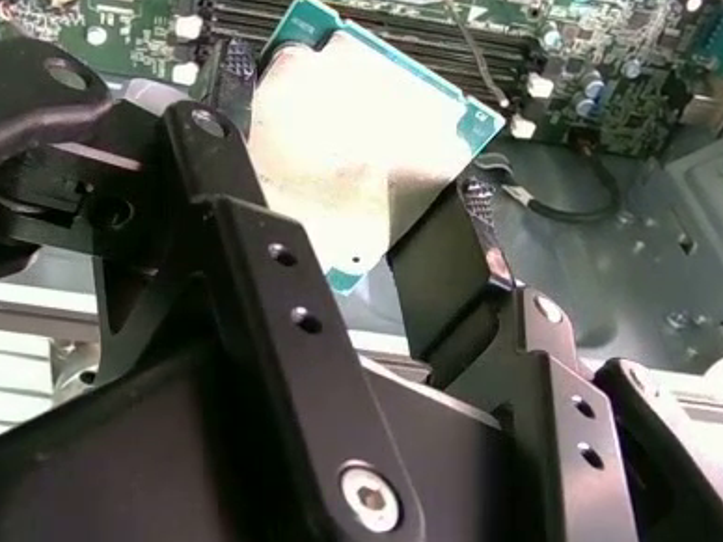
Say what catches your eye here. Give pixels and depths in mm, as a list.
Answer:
- cpu (351,159): 150 mm

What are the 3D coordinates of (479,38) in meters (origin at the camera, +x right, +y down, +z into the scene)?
(0.049, -0.097, 0.318)

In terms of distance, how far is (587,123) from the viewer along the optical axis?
34.9cm

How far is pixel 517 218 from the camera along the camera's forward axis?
0.312 m

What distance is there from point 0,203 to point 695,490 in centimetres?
11.2

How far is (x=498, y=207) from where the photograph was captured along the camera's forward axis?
31.6 cm

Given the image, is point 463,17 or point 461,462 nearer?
point 461,462

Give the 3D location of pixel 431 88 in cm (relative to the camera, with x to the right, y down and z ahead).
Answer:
(1.3, -3.5, 14.7)

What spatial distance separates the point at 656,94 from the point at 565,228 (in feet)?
0.269

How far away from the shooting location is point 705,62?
0.328 meters

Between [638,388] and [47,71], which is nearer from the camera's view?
[47,71]

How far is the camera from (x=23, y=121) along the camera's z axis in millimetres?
92

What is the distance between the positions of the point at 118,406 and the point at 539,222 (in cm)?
26.2

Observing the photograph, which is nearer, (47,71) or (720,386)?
(47,71)

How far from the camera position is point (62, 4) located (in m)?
0.295

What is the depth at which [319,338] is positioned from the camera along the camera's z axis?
0.272 ft

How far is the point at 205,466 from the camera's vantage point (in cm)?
7.0
